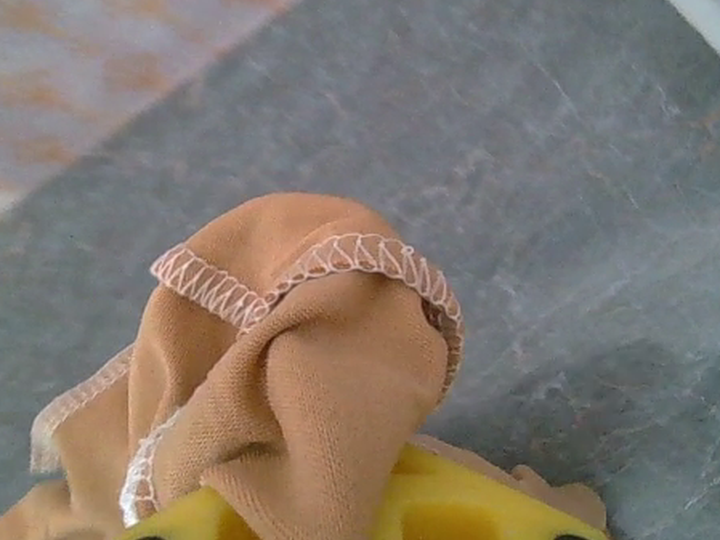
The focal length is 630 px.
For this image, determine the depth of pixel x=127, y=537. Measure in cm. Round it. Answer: 7 cm
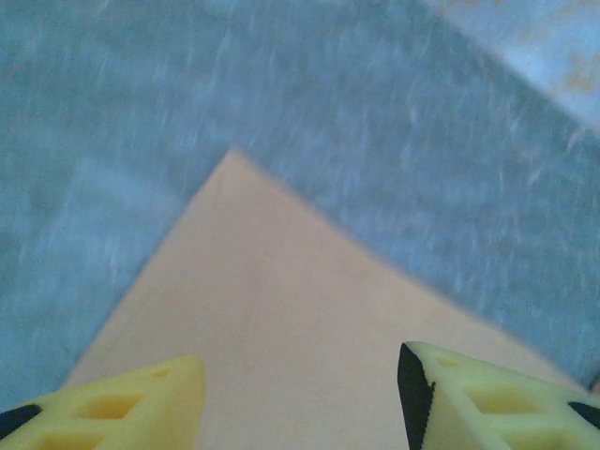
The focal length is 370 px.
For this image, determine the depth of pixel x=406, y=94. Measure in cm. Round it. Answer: 30 cm
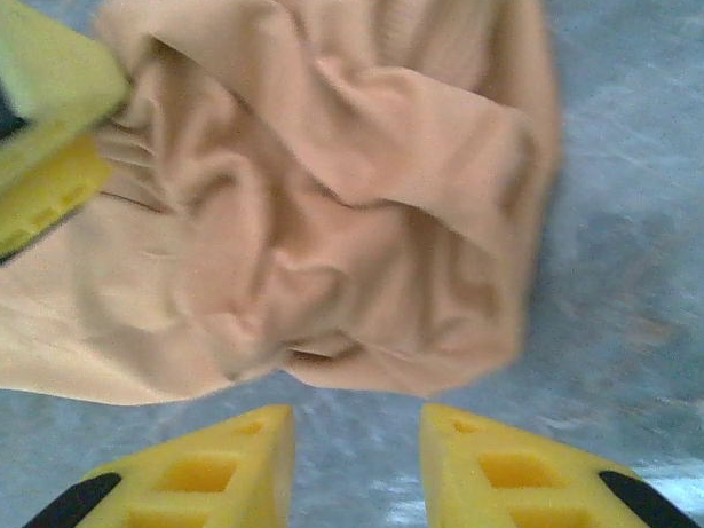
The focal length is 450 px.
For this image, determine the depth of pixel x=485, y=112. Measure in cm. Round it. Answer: 12 cm
